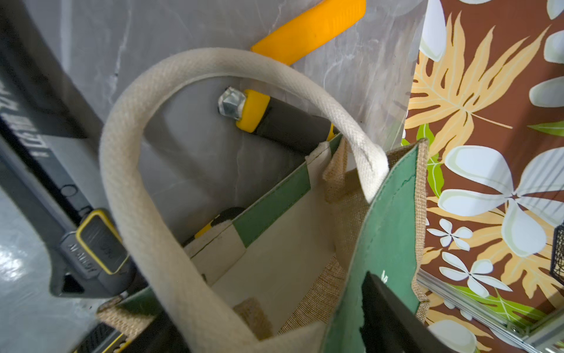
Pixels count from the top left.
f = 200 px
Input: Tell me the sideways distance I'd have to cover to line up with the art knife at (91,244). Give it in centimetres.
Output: Left by 9.2 centimetres.
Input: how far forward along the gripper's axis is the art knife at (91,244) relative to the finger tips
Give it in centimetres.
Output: 0.8 centimetres.
